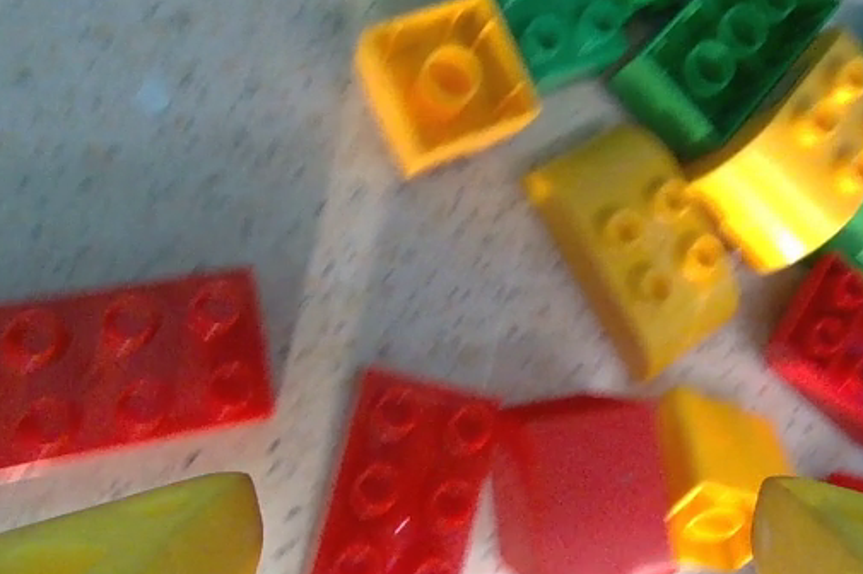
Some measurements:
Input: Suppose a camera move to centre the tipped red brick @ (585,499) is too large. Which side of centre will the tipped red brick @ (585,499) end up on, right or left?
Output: left
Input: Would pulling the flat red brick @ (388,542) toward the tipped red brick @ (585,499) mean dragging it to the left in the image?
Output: no
